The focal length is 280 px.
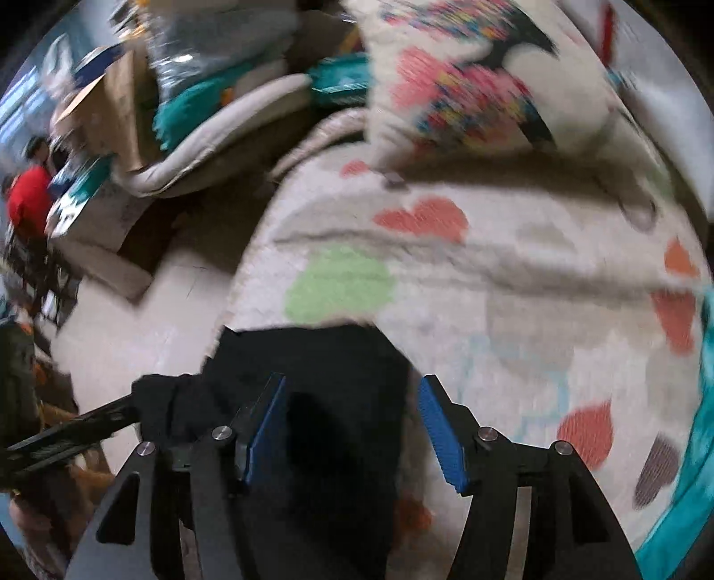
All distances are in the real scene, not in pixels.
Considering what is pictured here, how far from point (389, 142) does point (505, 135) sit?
12.3 centimetres

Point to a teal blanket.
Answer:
(696,446)

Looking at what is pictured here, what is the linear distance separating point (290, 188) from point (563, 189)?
13.95 inches

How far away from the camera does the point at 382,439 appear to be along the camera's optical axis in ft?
0.468

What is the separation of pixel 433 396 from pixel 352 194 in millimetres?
257

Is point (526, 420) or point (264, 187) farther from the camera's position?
point (264, 187)

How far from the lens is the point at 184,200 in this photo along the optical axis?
36.32 inches

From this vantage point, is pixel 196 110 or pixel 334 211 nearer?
pixel 334 211

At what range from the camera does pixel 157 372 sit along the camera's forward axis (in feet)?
2.269

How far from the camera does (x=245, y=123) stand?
0.336 m

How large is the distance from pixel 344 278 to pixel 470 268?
112mm

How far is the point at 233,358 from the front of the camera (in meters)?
0.192

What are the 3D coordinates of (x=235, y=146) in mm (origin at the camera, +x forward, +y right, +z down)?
(369, -196, -269)

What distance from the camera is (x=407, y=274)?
234 millimetres

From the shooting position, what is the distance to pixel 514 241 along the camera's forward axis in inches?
7.91

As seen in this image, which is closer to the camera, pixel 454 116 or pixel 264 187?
pixel 454 116

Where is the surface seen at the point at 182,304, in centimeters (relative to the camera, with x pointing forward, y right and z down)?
(79.3, -57.6, -1.0)

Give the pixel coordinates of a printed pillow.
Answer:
[469,80]

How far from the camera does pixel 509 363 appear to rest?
0.609ft
